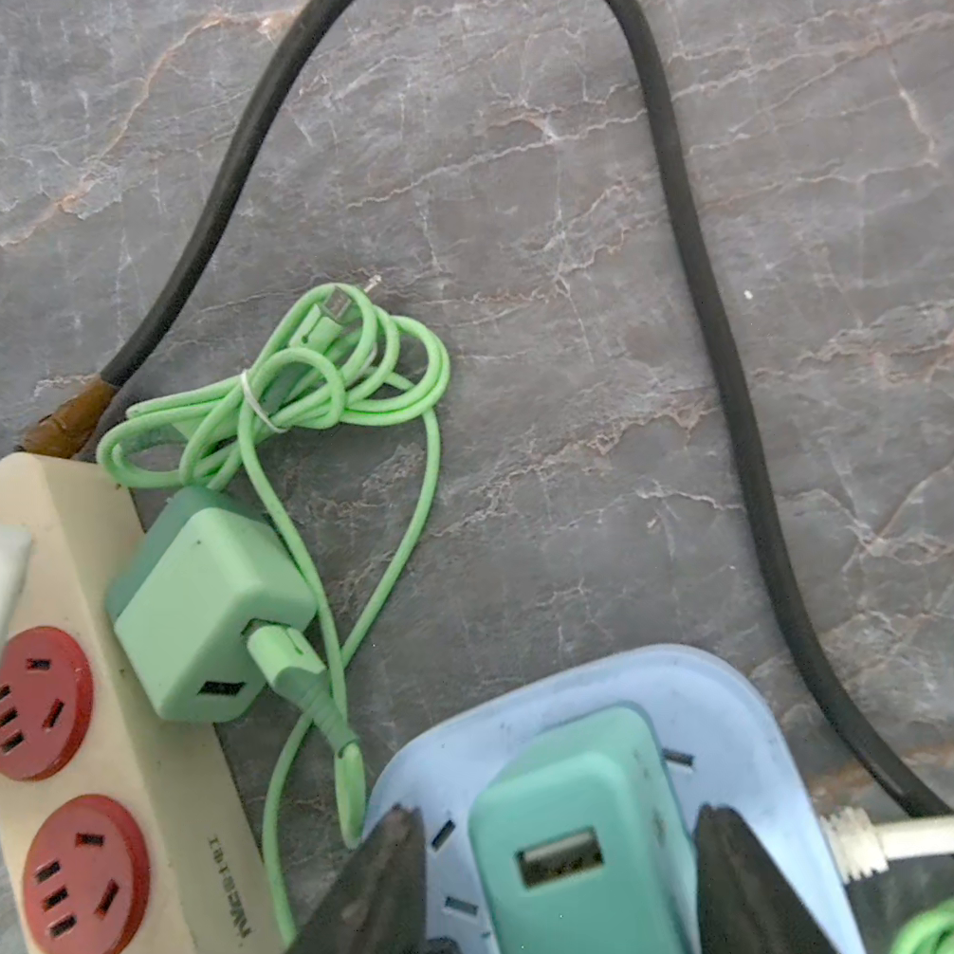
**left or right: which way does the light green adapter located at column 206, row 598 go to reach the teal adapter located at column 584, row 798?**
right

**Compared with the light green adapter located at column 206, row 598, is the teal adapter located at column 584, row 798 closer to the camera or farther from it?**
closer

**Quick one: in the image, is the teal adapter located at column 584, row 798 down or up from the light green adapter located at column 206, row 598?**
down

